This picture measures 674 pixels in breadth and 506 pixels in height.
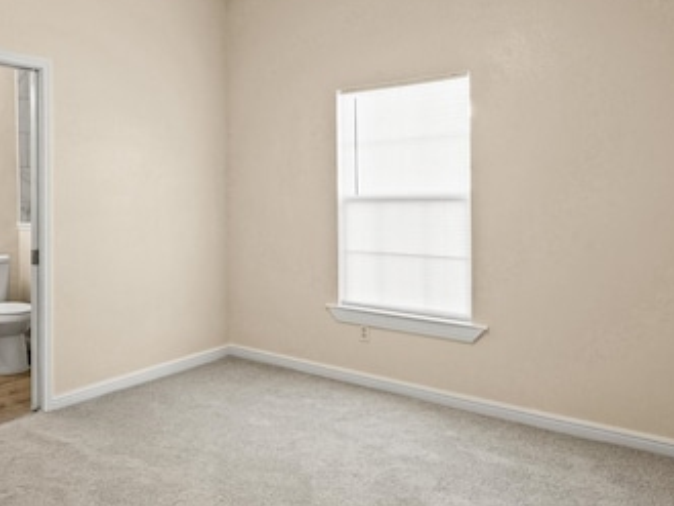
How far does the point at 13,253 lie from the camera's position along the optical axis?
473cm

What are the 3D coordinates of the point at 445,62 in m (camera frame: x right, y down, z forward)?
(0.63, -1.17, 3.83)

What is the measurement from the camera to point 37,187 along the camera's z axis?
3349 millimetres

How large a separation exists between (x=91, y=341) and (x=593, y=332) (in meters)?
2.89

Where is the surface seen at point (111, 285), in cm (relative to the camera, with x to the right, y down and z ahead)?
(-152, 22, 388)

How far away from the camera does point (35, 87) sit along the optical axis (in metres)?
3.32

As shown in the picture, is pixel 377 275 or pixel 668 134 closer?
pixel 668 134

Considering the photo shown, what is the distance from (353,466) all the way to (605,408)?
1.39 meters

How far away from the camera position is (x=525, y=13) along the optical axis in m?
3.57

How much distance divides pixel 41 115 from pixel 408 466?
2.78 metres

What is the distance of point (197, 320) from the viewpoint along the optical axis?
15.2 ft

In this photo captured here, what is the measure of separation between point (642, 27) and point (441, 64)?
3.33ft

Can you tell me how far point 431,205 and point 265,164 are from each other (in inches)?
52.4

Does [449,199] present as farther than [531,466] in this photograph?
Yes

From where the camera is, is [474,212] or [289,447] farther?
[474,212]

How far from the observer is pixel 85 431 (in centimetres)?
322

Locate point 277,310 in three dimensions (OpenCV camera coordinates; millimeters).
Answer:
(-478, 432, 4668)

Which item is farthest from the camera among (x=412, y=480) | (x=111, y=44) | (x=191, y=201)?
(x=191, y=201)

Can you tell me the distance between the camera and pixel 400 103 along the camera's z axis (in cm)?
408

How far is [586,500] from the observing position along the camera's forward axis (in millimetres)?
2898

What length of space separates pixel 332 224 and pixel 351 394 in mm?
1152

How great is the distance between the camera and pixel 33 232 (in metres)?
3.37

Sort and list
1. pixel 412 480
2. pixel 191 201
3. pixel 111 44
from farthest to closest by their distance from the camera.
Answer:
pixel 191 201 > pixel 111 44 > pixel 412 480
